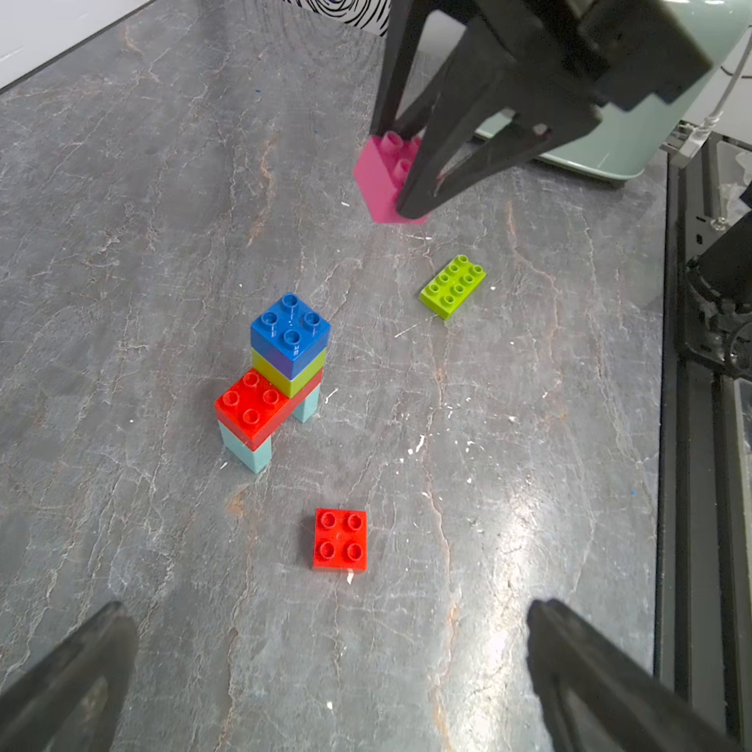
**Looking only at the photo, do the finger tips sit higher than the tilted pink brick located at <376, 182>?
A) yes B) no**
B

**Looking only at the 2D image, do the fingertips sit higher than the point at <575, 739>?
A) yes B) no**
A

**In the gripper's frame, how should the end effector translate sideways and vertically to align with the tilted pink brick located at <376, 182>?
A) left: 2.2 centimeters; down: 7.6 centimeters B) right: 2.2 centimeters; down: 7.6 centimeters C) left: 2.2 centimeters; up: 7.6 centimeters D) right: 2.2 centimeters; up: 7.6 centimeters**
D

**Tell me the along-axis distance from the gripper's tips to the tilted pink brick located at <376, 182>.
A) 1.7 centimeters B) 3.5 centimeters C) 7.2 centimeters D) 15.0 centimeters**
D

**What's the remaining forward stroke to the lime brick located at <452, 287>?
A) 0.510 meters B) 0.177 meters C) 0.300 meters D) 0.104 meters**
C

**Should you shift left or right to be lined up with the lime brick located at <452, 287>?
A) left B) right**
B

